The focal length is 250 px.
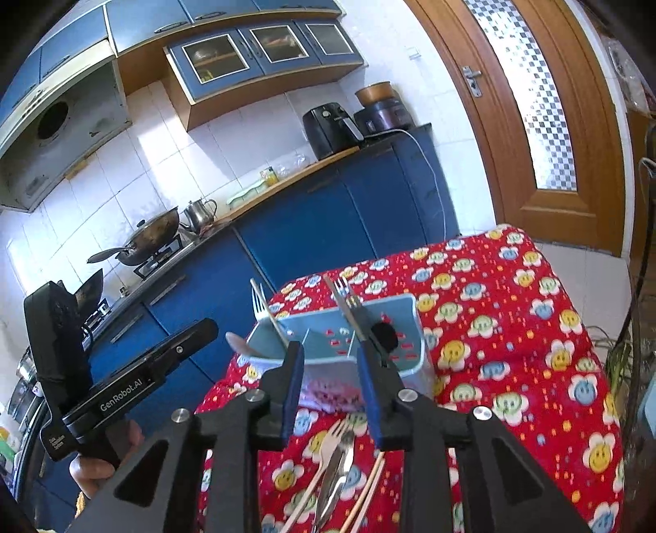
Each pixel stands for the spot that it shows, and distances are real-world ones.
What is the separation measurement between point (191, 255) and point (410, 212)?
3.362ft

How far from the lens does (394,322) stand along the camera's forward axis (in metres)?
0.242

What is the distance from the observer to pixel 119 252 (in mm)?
666

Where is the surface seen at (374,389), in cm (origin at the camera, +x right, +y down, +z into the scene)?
(1.6, 3.8, 8.4)

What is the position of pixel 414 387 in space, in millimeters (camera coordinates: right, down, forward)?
(79, 94, 209)

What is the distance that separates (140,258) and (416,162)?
1.365 metres

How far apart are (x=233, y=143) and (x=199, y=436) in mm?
1398

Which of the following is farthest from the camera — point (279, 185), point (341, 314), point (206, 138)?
point (206, 138)

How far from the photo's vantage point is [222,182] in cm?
112.9

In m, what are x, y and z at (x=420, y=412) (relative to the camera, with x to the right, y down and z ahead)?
(0.029, 0.040, 0.069)

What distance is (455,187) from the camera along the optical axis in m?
1.341

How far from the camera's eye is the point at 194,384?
73.9cm

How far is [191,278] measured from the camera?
2.272ft

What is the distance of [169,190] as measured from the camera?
38.92 inches

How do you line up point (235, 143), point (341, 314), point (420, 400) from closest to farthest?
point (420, 400), point (341, 314), point (235, 143)

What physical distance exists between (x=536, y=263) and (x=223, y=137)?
4.561ft

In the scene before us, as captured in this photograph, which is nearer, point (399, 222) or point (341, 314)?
point (341, 314)

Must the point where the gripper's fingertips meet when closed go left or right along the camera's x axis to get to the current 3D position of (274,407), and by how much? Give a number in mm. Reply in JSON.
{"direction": "left", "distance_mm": 19}

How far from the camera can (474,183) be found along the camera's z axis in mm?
1225

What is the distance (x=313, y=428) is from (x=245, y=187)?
4.046ft

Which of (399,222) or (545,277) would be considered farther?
(399,222)

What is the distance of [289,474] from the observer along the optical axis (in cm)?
21.9

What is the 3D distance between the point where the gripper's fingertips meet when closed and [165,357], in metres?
0.109

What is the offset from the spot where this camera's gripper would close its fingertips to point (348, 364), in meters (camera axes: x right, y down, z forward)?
(0.015, 0.028, 0.069)

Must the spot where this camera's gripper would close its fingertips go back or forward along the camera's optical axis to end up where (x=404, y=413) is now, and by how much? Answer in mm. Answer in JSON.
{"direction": "back", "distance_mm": 57}

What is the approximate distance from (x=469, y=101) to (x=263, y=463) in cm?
156.5

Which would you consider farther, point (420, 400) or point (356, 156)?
point (356, 156)
